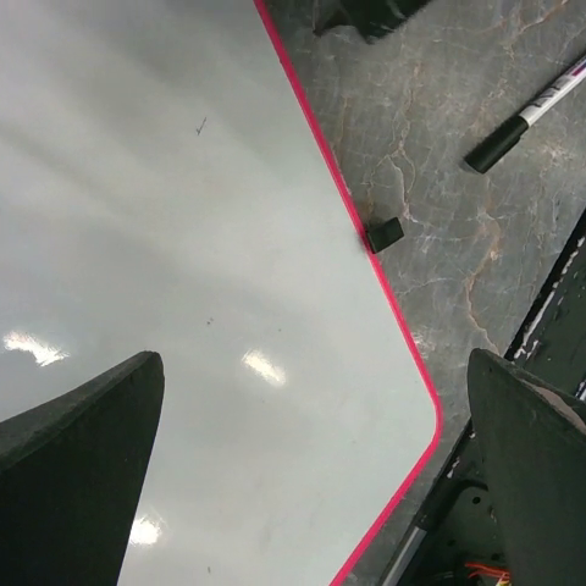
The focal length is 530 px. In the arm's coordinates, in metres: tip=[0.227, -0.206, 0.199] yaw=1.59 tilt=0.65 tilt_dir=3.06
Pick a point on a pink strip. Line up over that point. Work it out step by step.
Pink strip: pixel (385, 513)
Spot straight below the gripper: (293, 252)
Offset right in the picture: about 0.063 m
Offset up in the picture: about -0.195 m
Picture right, in the arm's axes = (cos(yaw), sin(yaw)) = (cos(1.59), sin(1.59)) = (-0.019, 1.000)
Picture up, in the arm's axes = (-sin(yaw), cos(yaw)) = (-1.000, -0.019)
Move = offset right * picture right + offset up * picture up = 0.063 * (-0.019, 1.000) + (-0.195) * (-1.000, -0.019) = (0.194, 0.067) m
Target = tip + move = (0.227, -0.206) + (0.194, 0.067) = (0.421, -0.139) m
Distance to move = sqrt(0.194^2 + 0.067^2) = 0.205 m
Lined up before the move (within 0.02 m)? 0.205 >= 0.02, so no
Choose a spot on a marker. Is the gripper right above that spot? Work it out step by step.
Marker: pixel (503, 139)
Spot straight below the gripper: (293, 252)
Offset right in the picture: about 0.128 m
Offset up in the picture: about 0.068 m
Picture right, in the arm's axes = (cos(yaw), sin(yaw)) = (cos(1.59), sin(1.59)) = (-0.019, 1.000)
Picture up, in the arm's axes = (-sin(yaw), cos(yaw)) = (-1.000, -0.019)
Move = offset right * picture right + offset up * picture up = 0.128 * (-0.019, 1.000) + 0.068 * (-1.000, -0.019) = (-0.070, 0.127) m
Target = tip + move = (0.227, -0.206) + (-0.070, 0.127) = (0.157, -0.079) m
Distance to move = sqrt((-0.070)^2 + 0.127^2) = 0.145 m
Lined up (within 0.02 m)? 0.145 >= 0.02, so no
